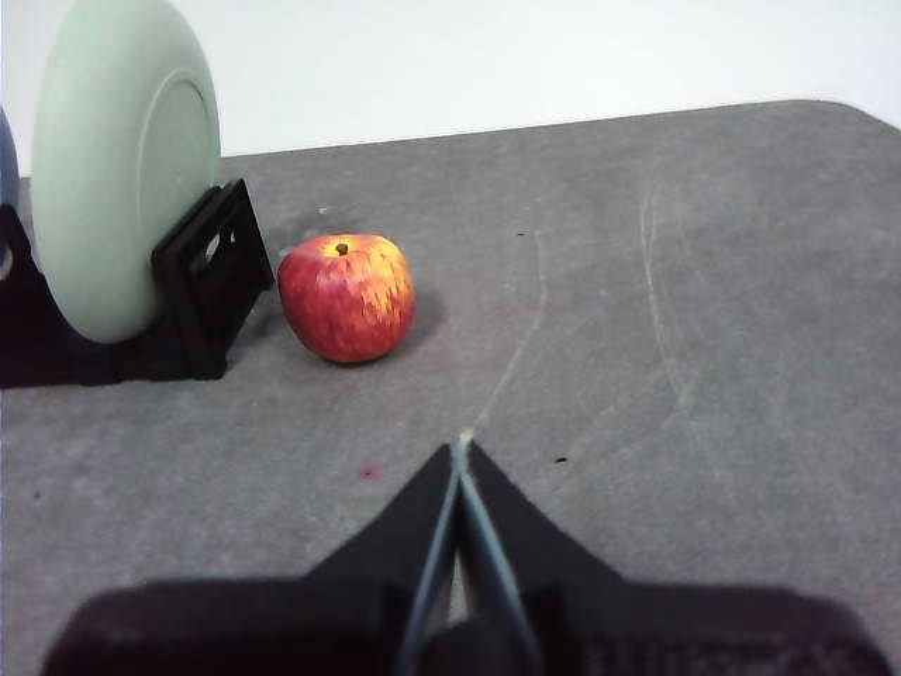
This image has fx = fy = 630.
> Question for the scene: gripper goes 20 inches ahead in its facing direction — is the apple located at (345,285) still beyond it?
no
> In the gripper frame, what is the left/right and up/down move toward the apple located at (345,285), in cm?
6.0 centimetres to the left, 2.2 centimetres down
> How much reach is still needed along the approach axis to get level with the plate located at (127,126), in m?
approx. 0.196 metres
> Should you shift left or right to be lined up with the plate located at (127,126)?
left
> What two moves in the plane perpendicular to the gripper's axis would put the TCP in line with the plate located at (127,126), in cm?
15.4 centimetres to the left, 5.6 centimetres up
